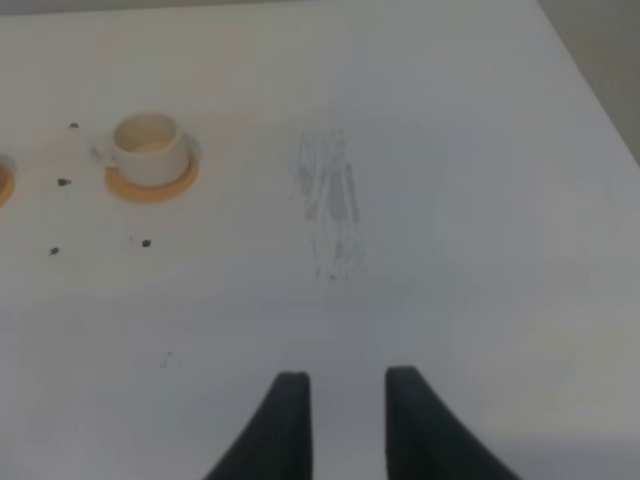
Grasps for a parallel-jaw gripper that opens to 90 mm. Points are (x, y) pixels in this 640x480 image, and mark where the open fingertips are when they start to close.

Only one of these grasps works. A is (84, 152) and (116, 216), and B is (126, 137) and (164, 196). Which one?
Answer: B

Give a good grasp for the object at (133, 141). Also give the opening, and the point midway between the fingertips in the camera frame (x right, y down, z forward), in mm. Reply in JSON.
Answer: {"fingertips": [[92, 182], [205, 151]], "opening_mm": 90, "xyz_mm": [-132, -61, 479]}

